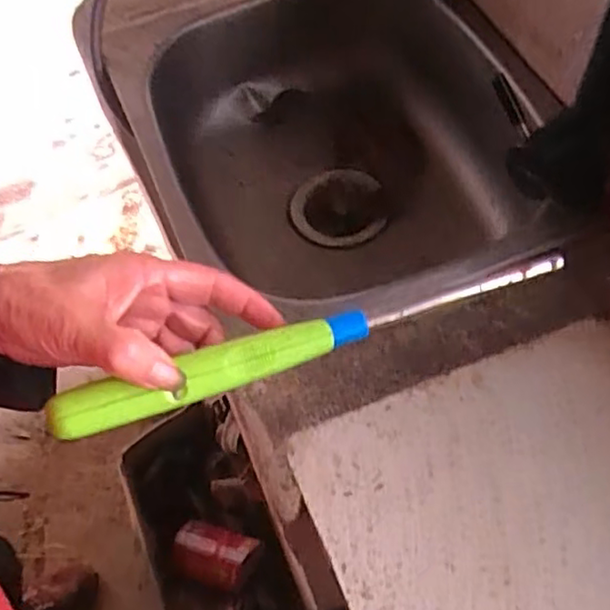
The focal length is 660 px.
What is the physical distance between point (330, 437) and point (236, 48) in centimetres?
47.1

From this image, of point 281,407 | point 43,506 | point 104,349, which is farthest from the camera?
point 43,506

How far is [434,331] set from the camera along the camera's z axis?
489mm

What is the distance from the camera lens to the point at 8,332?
0.317m

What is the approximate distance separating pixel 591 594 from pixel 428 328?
0.203 metres

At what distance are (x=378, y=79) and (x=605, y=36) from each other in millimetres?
350

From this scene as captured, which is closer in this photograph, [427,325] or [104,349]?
[104,349]

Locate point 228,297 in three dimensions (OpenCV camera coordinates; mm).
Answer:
(-41, -3, 349)

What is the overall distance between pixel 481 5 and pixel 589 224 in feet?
0.964

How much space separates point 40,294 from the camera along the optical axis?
12.36 inches

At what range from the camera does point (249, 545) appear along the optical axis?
104.6 centimetres

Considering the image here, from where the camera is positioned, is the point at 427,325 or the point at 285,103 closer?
the point at 427,325

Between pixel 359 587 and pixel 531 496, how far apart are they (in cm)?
12.6

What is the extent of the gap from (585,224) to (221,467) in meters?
0.771

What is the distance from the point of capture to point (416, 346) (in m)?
0.481

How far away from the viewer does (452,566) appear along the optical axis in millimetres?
401

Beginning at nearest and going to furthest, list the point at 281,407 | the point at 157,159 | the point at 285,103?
the point at 281,407 < the point at 157,159 < the point at 285,103

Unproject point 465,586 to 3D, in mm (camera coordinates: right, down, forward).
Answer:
(99, 174, 394)

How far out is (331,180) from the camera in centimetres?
72.4

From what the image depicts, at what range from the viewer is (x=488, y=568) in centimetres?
40.0

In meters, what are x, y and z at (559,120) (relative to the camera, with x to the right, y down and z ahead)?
(0.176, -0.126, 0.469)

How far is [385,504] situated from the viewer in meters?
0.422

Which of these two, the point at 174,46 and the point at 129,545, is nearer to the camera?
the point at 174,46
